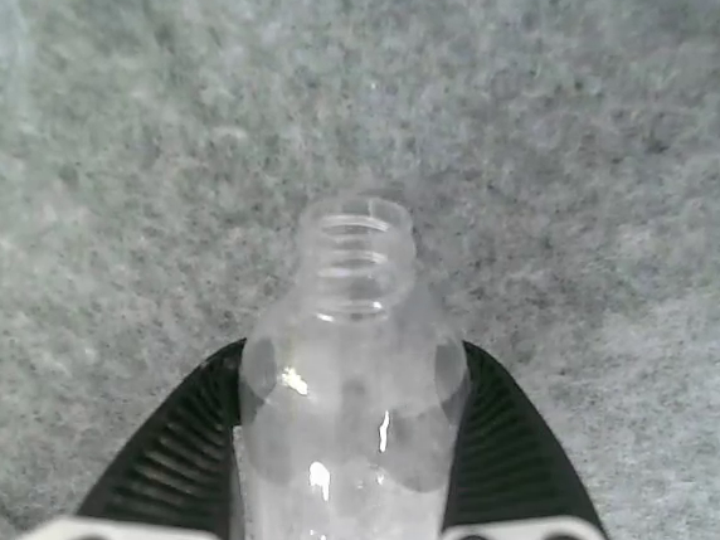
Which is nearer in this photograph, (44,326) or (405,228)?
(405,228)

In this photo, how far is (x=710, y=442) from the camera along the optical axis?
13.7 cm

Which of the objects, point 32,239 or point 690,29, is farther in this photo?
point 32,239

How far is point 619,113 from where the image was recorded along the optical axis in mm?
105

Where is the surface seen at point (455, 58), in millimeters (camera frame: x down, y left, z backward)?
(-39, -17, -104)

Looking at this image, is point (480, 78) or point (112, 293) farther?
point (112, 293)

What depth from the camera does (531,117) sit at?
0.107 meters

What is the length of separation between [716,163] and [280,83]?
0.281 ft

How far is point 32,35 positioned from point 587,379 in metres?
0.137

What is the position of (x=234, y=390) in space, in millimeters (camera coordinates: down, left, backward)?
(24, 24, -112)

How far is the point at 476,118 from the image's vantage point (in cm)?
10.8

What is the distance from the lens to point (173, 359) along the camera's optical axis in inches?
5.49

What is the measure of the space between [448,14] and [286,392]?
0.076 m

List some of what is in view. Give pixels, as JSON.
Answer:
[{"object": "open-necked clear bottle", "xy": [353, 428]}]

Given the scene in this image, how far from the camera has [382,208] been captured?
0.115m

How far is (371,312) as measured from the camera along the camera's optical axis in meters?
0.115

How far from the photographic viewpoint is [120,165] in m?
0.119

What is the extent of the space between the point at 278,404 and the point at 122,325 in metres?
0.049
